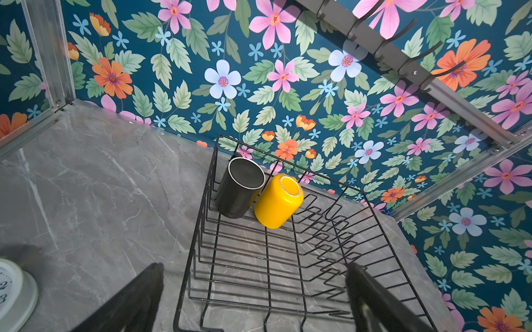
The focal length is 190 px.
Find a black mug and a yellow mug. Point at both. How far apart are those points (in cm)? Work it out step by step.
Black mug: pixel (244, 179), depth ≈ 35.2 cm
Yellow mug: pixel (281, 197), depth ≈ 36.9 cm
Gap across the image ≈ 8.0 cm
Depth gap = 36.9 - 35.2 = 1.7 cm
Total distance = √(gap across the image² + depth gap²) = √(8.0² + 1.7²) = 8.2 cm
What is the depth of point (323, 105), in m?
0.508
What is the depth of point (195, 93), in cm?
48.1
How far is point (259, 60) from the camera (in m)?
0.437
